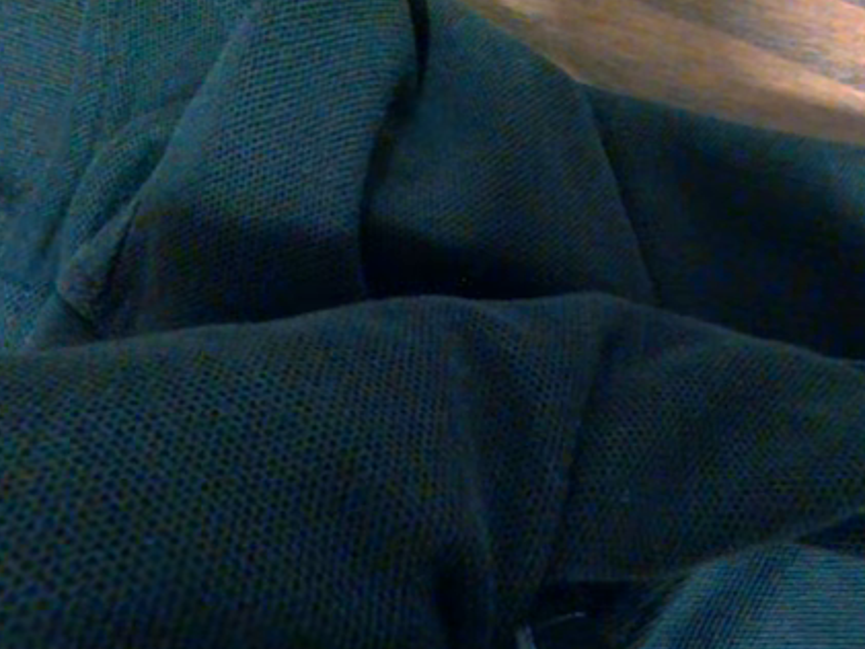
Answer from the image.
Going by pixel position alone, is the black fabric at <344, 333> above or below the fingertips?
above
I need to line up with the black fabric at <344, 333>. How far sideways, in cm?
left 1.3 centimeters
